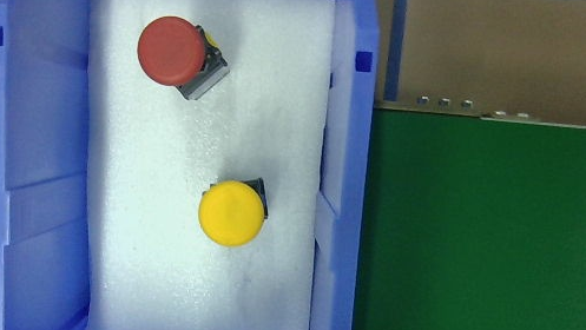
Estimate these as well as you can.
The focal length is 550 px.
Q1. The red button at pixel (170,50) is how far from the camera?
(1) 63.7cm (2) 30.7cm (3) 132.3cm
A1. 2

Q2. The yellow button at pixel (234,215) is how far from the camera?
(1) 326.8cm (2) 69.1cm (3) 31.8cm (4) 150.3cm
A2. 3

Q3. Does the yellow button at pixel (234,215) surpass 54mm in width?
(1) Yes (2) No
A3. 2

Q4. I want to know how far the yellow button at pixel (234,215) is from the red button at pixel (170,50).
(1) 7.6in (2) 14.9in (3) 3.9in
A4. 3

